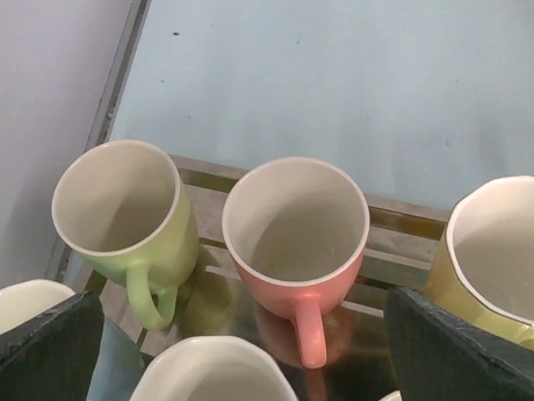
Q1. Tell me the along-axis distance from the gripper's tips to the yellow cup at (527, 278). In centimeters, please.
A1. 9.3 centimeters

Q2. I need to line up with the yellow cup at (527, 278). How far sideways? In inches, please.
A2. 6.8 inches to the right

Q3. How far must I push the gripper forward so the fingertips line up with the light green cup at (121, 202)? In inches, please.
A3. 6.7 inches

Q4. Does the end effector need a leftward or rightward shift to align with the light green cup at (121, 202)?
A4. left

